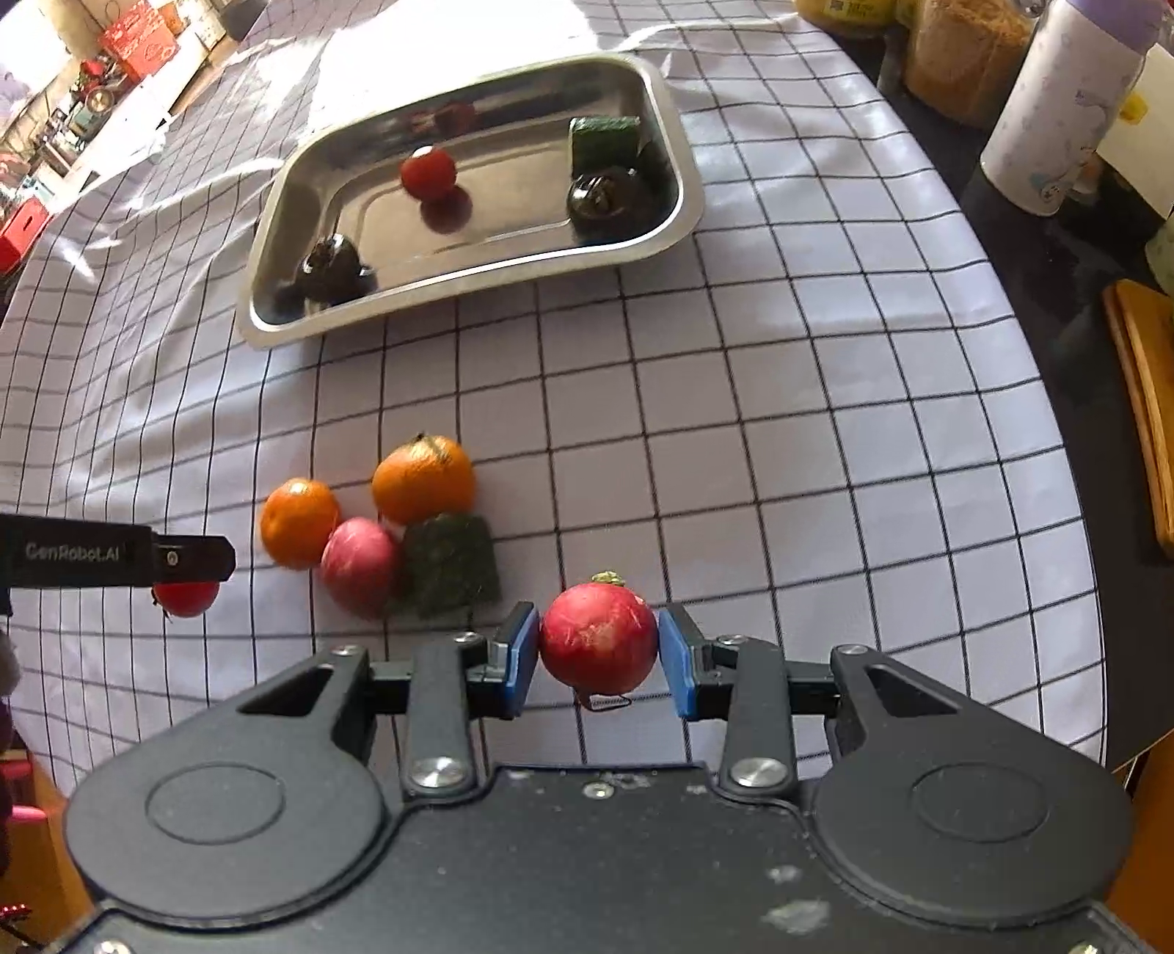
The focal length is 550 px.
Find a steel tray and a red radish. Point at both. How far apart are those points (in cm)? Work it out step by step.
Steel tray: pixel (340, 183), depth ~ 30.4 cm
Red radish: pixel (596, 641), depth ~ 12.3 cm
Difference across the image ~ 30.0 cm
Depth difference = 30.4 - 12.3 = 18.1 cm
Straight-line distance = sqrt(difference across the image**2 + depth difference**2) = sqrt(30.0**2 + 18.1**2) = 35.0 cm
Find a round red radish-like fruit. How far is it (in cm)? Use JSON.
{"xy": [430, 170], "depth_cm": 26.6}
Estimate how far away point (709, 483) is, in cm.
22.2
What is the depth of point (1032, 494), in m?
0.198
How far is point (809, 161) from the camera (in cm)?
26.3
